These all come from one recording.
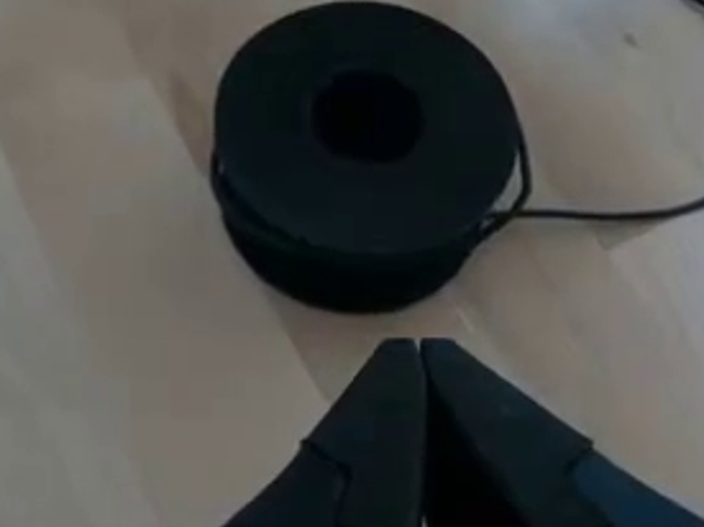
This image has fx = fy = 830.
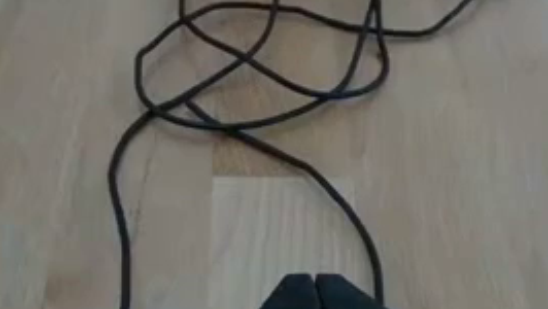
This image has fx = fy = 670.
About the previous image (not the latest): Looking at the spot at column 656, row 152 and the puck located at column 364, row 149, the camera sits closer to the puck located at column 364, row 149.
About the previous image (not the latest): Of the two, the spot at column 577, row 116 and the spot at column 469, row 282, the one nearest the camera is the spot at column 469, row 282.
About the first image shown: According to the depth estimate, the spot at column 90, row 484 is 172 millimeters from the camera.
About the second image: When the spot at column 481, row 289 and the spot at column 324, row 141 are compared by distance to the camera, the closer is the spot at column 481, row 289.
